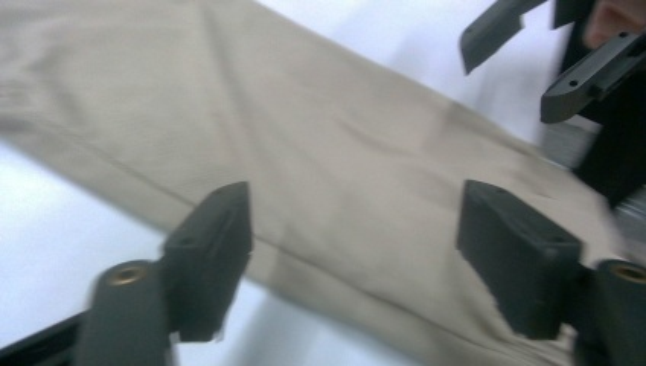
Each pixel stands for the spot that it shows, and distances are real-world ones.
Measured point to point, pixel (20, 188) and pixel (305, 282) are 131 mm apart.
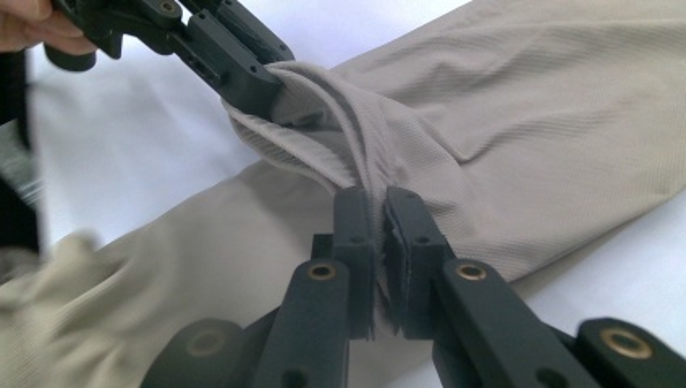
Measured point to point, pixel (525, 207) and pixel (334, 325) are 120 mm apart.
